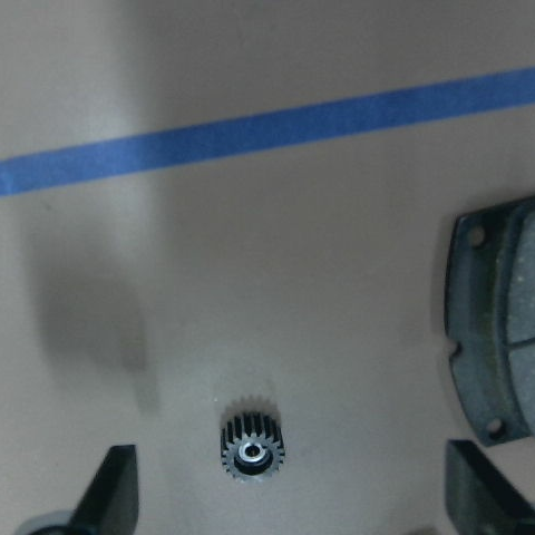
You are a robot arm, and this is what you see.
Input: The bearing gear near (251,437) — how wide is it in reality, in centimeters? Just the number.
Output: 2.1
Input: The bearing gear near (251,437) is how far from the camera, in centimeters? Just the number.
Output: 17.1
